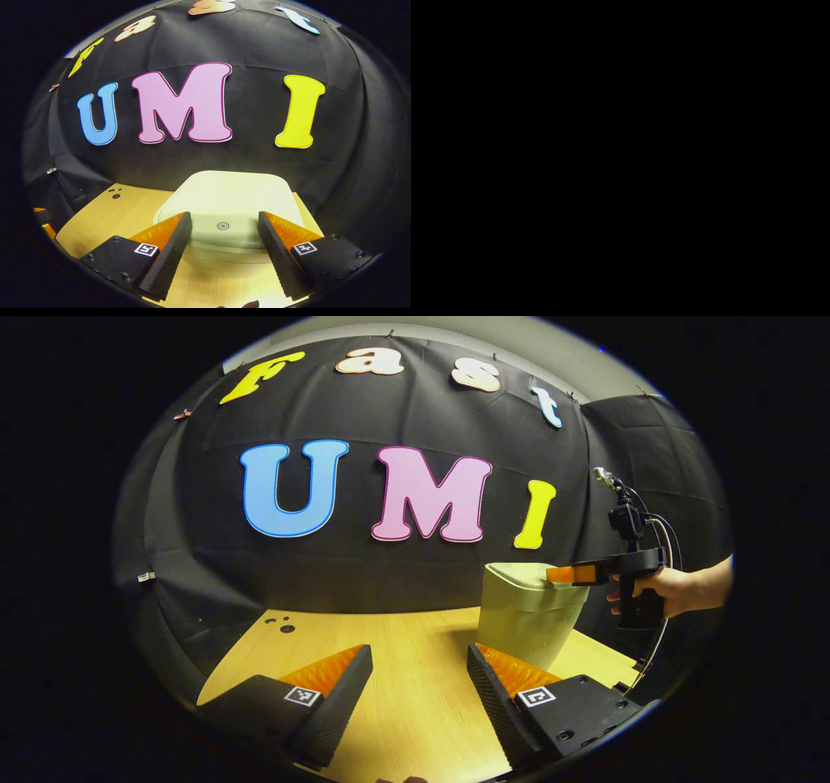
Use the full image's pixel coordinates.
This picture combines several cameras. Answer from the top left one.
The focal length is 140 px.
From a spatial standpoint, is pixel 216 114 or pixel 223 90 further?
pixel 216 114

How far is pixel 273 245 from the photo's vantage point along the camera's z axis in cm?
7.5

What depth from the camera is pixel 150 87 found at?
1.270 feet

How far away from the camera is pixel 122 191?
0.664m

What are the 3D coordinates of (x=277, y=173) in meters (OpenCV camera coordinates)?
(0.278, 0.084, 0.480)

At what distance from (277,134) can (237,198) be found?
0.316 metres

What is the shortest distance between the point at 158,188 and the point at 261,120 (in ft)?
1.933

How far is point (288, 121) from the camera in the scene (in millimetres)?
371

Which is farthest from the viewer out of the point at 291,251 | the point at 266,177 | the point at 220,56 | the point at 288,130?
the point at 288,130

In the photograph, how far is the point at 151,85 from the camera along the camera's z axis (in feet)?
1.257

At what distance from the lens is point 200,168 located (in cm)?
52.4

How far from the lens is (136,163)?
1.867 feet

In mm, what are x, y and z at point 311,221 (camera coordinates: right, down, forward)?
(385, 287, 338)

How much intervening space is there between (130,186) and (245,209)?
0.754 meters

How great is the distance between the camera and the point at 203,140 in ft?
1.496

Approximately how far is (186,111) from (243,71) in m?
0.226

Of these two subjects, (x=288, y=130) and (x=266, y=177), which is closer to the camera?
(x=266, y=177)
